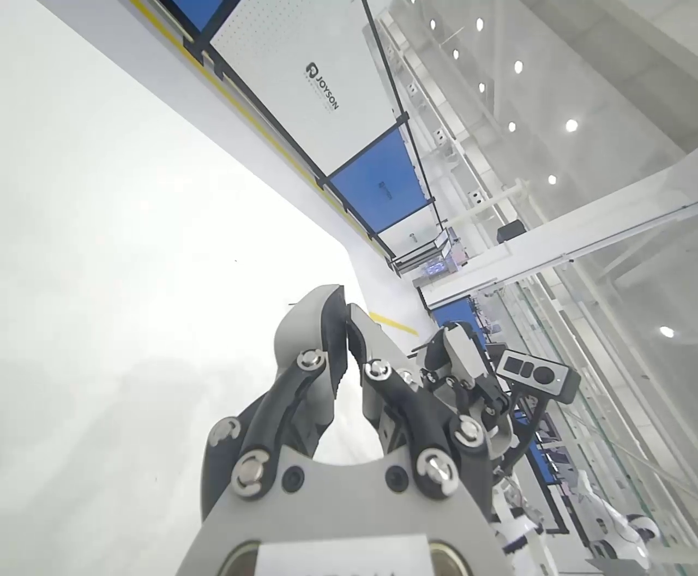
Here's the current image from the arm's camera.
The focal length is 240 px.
Question: Please report the distance between the lens and the point at (563,104). In m, please. Just the number.
Answer: 2.75

Question: Is the point at (90,352) at less than 0.09 meters from the camera? Answer yes or no.
Answer: no

Question: Depth estimate for the point at (625,83), please. In m, please. Just the number.
Answer: 2.17

